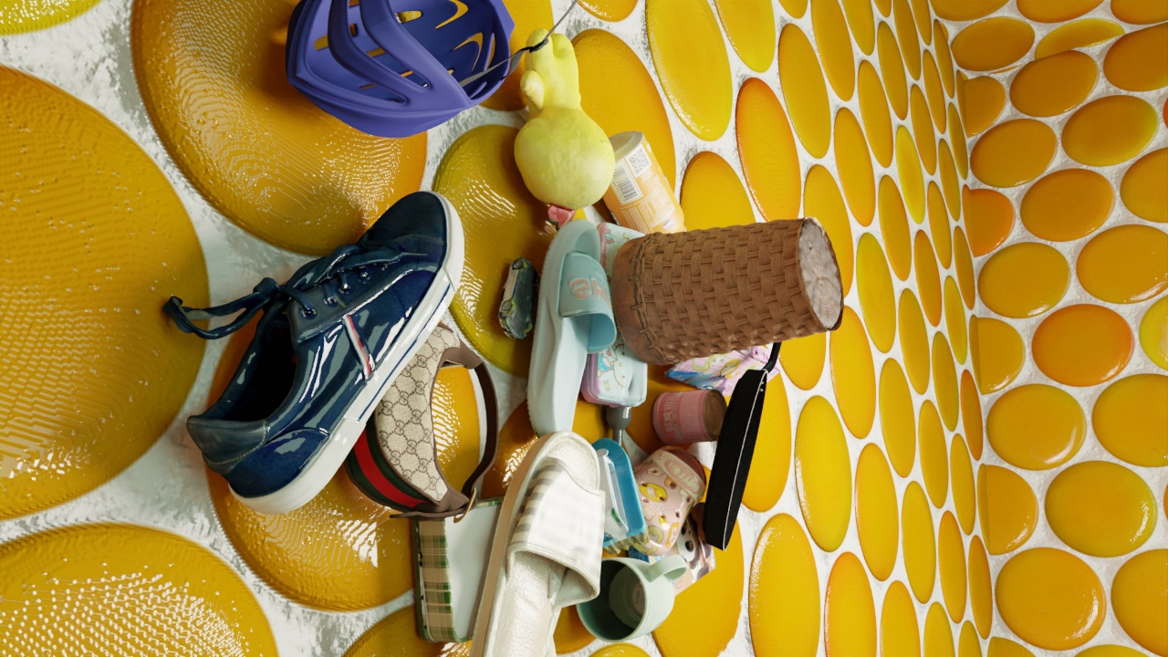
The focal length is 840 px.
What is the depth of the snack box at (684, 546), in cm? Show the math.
Opposite edges: (627, 553), (703, 504)
Actual size ≈ 11.1 cm
Size in pixels = √((703 - 627)² + (553 - 504)²) = 90 px
Distance from the camera = focal length × actual size / size in pixels = 840 × 11.1 / 90 = 103.6 cm
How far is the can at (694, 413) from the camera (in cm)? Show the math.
Opposite edges: (652, 416), (724, 416)
Actual size ≈ 9.1 cm
Size in pixels = 724 - 652 = 72 px
Distance from the camera = focal length × actual size / size in pixels = 840 × 9.1 / 72 = 106.2 cm
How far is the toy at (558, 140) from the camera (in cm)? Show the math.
Opposite edges: (531, 33), (598, 201)
Actual size ≈ 19.5 cm
Size in pixels = √((598 - 531)² + (201 - 33)²) = 181 px
Distance from the camera = focal length × actual size / size in pixels = 840 × 19.5 / 181 = 90.5 cm
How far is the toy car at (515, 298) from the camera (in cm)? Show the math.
Opposite edges: (524, 258), (513, 338)
Actual size ≈ 8.2 cm
Size in pixels = √((524 - 513)² + (338 - 258)²) = 81 px
Distance from the camera = focal length × actual size / size in pixels = 840 × 8.2 / 81 = 85.0 cm
